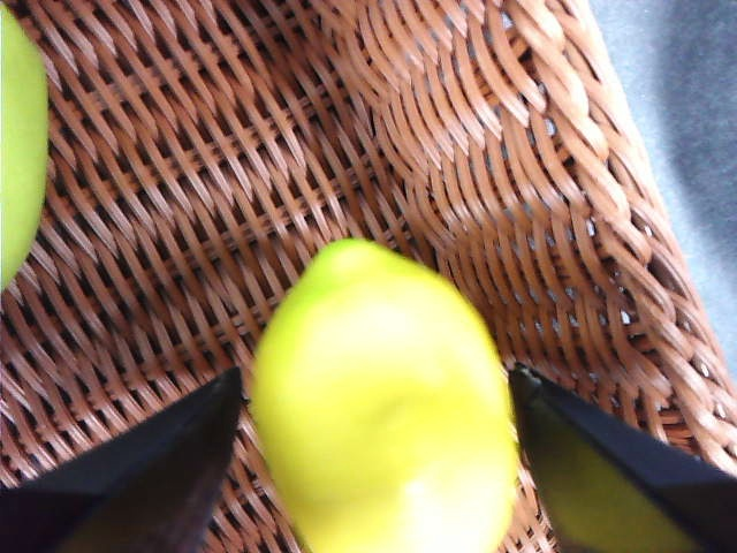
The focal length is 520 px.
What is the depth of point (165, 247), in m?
0.14
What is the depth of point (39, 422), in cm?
14.1
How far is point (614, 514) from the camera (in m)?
0.09
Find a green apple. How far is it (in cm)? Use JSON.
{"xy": [17, 150], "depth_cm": 9.3}
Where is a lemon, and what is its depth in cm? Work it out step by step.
Location: (385, 402)
Opposite edges: (251, 395), (510, 395)
Size in pixels = 510 - 251 = 259 px
Real size ≈ 5.3 cm
Depth = focal length · real size / size in pixels = 520 · 5.3 / 259 = 10.6 cm
